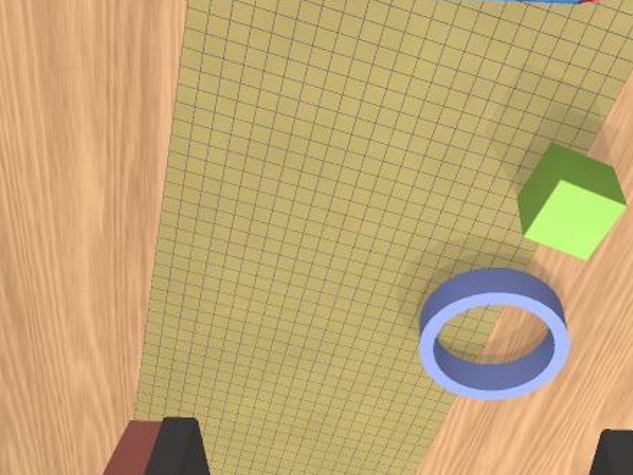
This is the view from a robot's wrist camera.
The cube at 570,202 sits 369 millimetres from the camera.
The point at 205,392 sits 546 millimetres from the camera.
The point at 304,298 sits 481 millimetres from the camera.
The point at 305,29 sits 376 millimetres from the camera.
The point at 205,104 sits 408 millimetres from the camera.
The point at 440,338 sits 488 millimetres from the camera.
